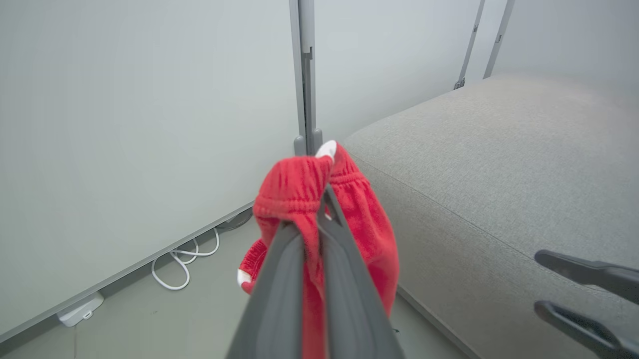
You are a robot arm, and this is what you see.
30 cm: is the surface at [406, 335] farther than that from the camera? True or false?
True
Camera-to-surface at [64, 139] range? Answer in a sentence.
The camera is 42.7 cm from the surface at [64, 139].
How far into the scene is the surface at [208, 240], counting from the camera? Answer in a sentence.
That's 77.0 cm.
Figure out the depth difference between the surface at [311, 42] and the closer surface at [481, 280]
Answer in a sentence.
That's about 33.4 cm.
